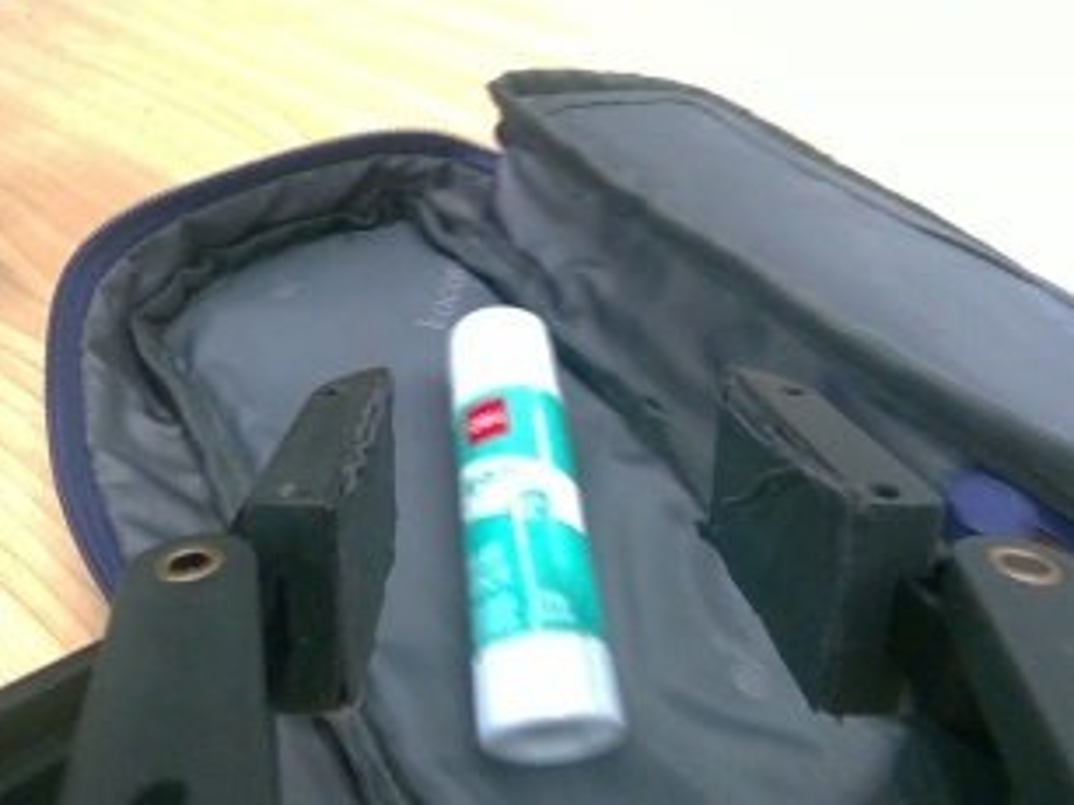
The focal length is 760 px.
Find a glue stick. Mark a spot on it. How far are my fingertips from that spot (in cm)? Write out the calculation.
Where the fingertips would meet: pixel (552, 428), depth: about 11.2 cm
Glue stick: pixel (526, 544), depth: about 14.3 cm
Forward = object depth - fingertip depth = 14.3 - 11.2 = 3.1 cm
Right of the fingertips: about -0.2 cm
Down from the fingertips: about 2.4 cm
Distance = sqrt(forward^2 + right^2 + down^2) = sqrt(3.1^2 + (-0.2)^2 + 2.4^2) = 3.9 cm
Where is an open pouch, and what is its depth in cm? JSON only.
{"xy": [278, 341], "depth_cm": 21.1}
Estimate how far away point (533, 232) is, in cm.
22.4
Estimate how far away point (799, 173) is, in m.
0.23
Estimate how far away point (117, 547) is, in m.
0.14
